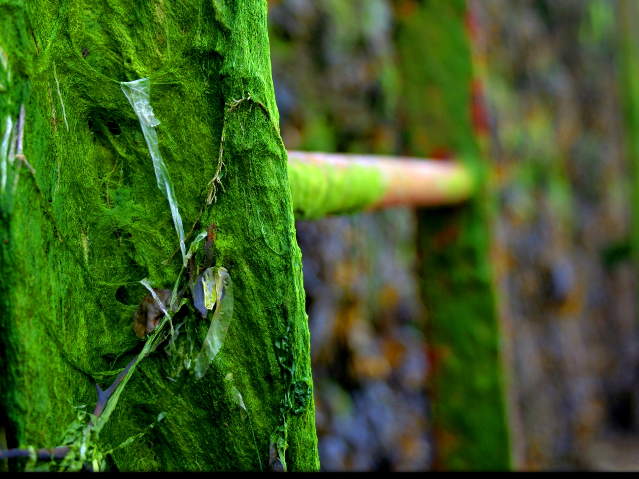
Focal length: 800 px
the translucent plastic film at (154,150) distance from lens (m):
0.45
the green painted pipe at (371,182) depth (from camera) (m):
0.74
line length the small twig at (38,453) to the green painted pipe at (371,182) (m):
0.40
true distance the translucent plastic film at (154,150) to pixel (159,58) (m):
0.05
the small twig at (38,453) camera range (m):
0.41
